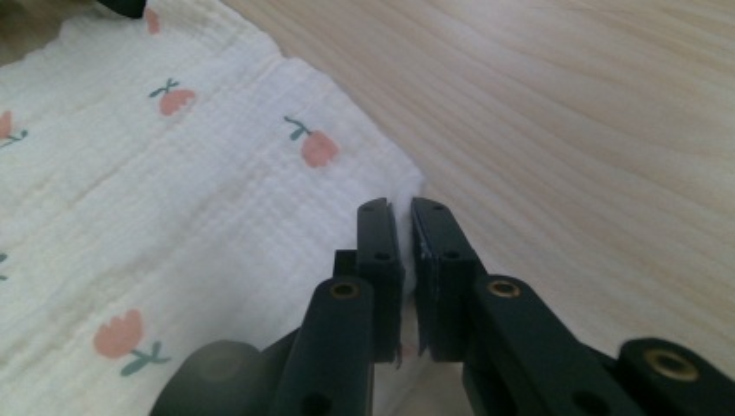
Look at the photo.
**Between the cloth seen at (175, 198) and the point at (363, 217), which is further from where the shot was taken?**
the cloth seen at (175, 198)

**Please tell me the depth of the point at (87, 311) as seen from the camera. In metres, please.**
about 0.113 m

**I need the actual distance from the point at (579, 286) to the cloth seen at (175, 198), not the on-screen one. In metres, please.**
about 0.141 m

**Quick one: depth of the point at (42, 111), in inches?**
about 7.4 in

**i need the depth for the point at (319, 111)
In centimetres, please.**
about 16.0 cm

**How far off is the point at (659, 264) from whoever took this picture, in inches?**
about 4.3 in

